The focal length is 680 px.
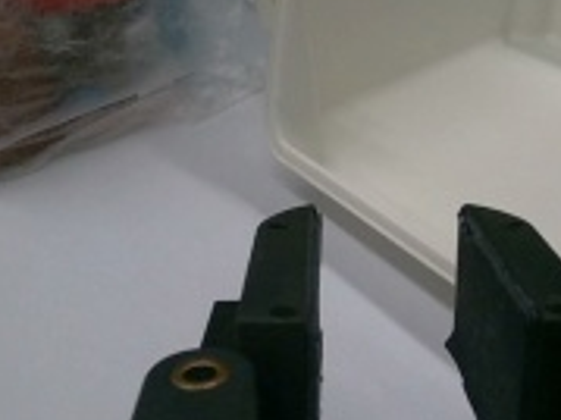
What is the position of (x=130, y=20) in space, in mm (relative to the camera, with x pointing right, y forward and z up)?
(-63, 296, 81)

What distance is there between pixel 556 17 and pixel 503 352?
0.332 metres

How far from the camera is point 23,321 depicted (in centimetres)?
23.3

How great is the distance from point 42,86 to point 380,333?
171 mm

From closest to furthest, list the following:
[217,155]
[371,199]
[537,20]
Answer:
1. [371,199]
2. [217,155]
3. [537,20]

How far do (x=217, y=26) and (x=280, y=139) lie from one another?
0.097 m

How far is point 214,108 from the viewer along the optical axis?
1.073ft

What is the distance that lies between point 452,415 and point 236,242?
103mm

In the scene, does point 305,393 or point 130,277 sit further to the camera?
point 130,277

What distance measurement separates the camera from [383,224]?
0.231 metres

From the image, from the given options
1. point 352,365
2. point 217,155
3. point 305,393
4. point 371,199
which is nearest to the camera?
point 305,393

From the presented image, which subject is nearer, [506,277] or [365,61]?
[506,277]

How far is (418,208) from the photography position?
0.873ft

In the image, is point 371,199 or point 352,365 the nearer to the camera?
point 352,365

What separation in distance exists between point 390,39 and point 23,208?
17.9cm

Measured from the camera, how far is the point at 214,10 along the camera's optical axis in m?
0.322

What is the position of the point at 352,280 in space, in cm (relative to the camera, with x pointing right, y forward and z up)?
(2.6, 24.0, -2.5)

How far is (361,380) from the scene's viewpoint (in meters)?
0.208

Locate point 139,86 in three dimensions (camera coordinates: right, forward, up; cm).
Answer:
(-6.3, 31.4, 5.6)

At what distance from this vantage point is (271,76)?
0.843 ft

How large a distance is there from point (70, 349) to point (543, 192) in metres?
0.189

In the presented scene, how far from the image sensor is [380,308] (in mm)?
230

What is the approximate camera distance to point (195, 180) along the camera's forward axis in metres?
0.288
